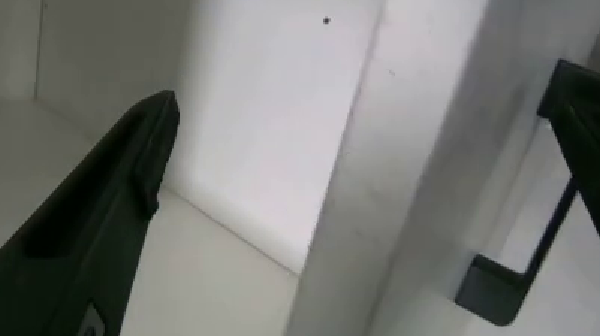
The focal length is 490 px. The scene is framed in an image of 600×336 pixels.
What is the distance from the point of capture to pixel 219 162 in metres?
0.38

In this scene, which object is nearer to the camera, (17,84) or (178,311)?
(178,311)

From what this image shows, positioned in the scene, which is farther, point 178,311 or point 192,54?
point 192,54

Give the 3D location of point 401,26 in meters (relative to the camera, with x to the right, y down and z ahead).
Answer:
(0.020, -0.027, 0.091)

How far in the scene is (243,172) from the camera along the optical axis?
1.214 feet

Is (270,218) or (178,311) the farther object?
(270,218)

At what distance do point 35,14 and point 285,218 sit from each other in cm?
29.9

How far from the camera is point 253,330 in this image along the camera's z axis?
29.4cm

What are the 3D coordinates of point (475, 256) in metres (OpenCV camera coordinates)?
(0.073, 0.037, 0.200)

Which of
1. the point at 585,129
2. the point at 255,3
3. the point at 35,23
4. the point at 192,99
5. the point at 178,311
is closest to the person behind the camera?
the point at 585,129

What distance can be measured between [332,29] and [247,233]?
163 millimetres

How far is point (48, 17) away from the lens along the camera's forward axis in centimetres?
43.1

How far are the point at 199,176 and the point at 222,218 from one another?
40mm

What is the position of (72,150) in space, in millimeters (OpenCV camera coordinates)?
(-191, -15, 425)

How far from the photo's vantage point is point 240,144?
0.37 meters

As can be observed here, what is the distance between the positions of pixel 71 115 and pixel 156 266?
19.7 cm

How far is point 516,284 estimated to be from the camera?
0.20m

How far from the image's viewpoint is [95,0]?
40.7 centimetres

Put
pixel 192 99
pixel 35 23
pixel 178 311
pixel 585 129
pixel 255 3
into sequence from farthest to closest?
pixel 35 23 → pixel 192 99 → pixel 255 3 → pixel 178 311 → pixel 585 129

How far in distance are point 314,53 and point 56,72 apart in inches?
10.16

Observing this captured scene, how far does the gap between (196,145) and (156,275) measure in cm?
11.4

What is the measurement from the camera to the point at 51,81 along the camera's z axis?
44.9cm

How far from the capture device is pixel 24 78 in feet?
1.52
